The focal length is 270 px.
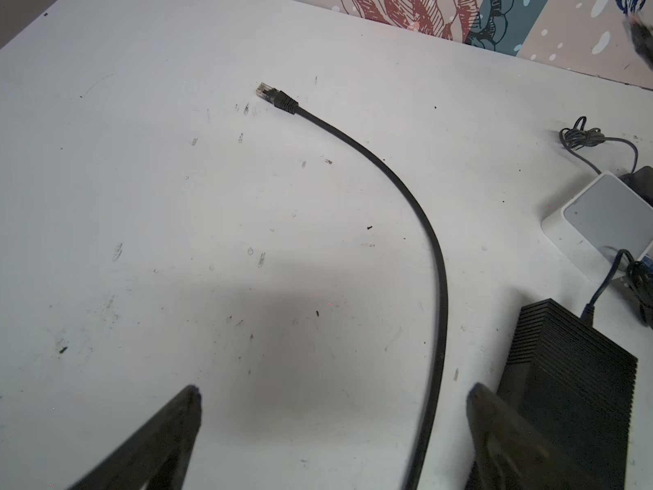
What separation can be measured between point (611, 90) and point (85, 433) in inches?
26.49

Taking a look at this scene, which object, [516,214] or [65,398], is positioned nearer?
[65,398]

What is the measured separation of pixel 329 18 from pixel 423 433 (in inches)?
17.66

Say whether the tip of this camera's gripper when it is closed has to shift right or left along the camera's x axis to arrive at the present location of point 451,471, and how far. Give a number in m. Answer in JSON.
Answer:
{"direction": "right", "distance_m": 0.074}

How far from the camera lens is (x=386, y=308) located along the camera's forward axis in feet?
0.68

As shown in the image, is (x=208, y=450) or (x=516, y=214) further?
(x=516, y=214)

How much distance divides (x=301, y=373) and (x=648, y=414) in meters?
0.25

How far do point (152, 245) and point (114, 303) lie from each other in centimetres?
4.2

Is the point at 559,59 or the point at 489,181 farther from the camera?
the point at 559,59

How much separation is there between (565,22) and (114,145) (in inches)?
23.63

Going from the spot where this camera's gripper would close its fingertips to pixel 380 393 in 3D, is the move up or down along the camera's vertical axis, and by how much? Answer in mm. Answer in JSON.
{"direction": "down", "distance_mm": 42}

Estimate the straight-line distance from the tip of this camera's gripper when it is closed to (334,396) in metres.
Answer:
0.09

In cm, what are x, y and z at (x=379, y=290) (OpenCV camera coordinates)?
(4.1, 3.2, 21.1)

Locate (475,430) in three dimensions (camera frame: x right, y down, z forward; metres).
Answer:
(0.049, 0.056, 0.089)

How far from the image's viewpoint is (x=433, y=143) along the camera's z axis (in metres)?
0.29

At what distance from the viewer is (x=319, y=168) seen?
0.25m

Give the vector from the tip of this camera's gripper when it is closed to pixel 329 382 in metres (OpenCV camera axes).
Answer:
(0.001, 0.034, 0.085)

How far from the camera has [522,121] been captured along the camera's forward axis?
32.7cm

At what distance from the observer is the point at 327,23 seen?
0.36 metres

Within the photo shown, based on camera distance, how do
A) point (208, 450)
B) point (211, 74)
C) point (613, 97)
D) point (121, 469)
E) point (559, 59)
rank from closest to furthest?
point (121, 469)
point (208, 450)
point (211, 74)
point (613, 97)
point (559, 59)

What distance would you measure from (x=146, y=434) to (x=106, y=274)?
15.9cm

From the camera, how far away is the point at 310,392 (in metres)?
0.18

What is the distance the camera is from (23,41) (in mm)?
275

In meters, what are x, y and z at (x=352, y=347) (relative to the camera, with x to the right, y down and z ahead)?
(0.018, 0.066, 0.191)

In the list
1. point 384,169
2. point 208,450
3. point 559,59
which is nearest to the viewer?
point 208,450

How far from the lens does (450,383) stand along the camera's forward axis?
18.9 centimetres

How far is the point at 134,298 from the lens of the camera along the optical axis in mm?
186
